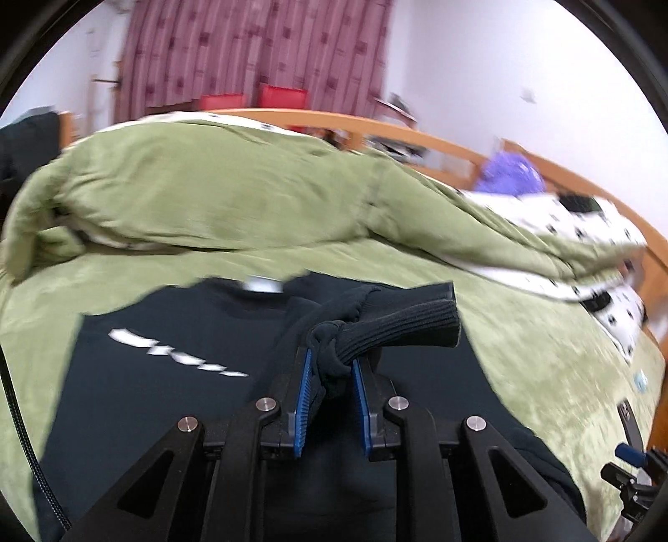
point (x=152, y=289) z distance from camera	13.0 inches
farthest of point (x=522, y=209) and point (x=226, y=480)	point (x=522, y=209)
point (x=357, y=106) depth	73.8 inches
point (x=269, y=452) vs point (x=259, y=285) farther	point (x=259, y=285)
